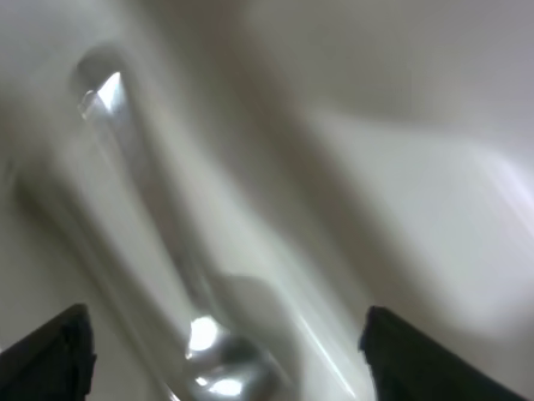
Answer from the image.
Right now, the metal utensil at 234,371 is 88 mm from the gripper tips.
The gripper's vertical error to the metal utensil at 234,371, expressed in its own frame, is 74 mm down.
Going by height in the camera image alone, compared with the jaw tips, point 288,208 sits higher.
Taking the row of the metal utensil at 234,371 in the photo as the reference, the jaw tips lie above it.
